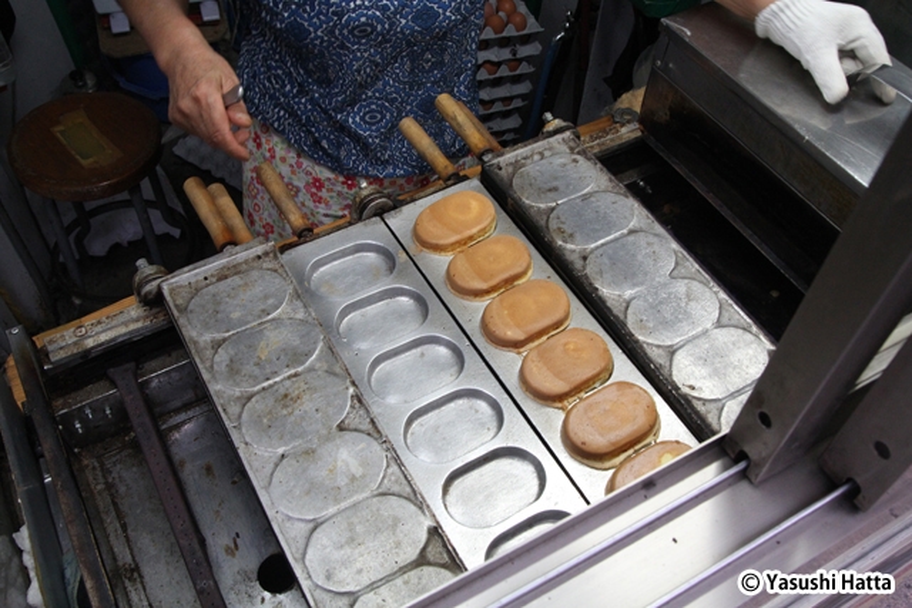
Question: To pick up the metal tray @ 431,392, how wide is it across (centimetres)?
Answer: 13

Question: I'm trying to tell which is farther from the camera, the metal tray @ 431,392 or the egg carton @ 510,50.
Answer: egg carton

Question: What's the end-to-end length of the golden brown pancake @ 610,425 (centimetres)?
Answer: 10

